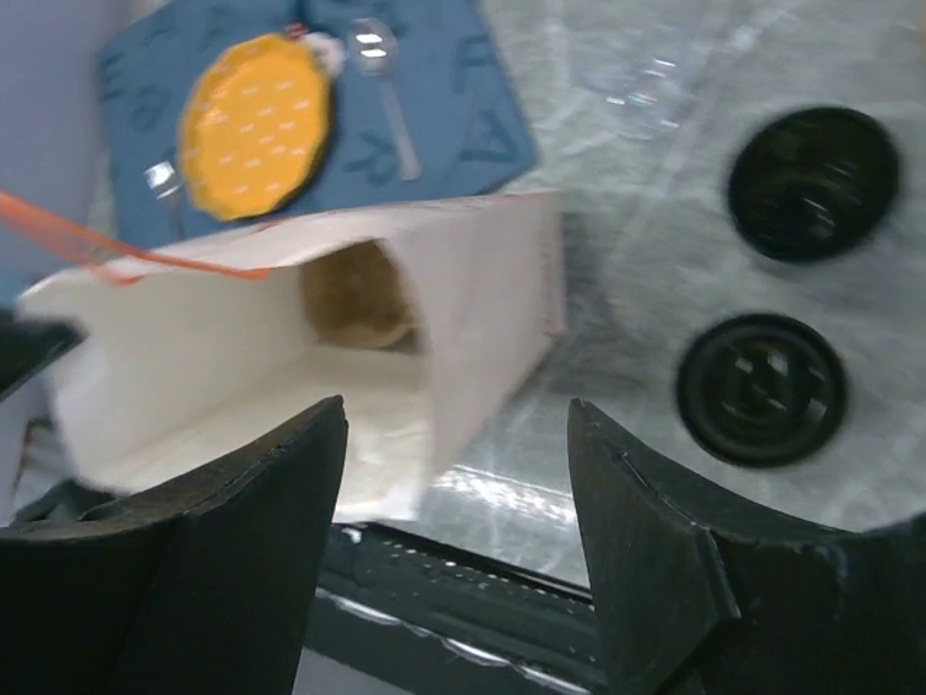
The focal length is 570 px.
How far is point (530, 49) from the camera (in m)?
0.491
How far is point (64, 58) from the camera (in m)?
0.700
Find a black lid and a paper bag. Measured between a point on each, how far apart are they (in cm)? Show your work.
Black lid: at (815, 181), depth ≈ 35.1 cm
Paper bag: at (194, 361), depth ≈ 35.3 cm
Difference in the image plane ≈ 40.3 cm
Depth difference = 35.3 - 35.1 = 0.2 cm
Straight-line distance = √(difference in the image plane² + depth difference²) = √(40.3² + 0.2²) = 40.3 cm
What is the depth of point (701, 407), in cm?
31.6
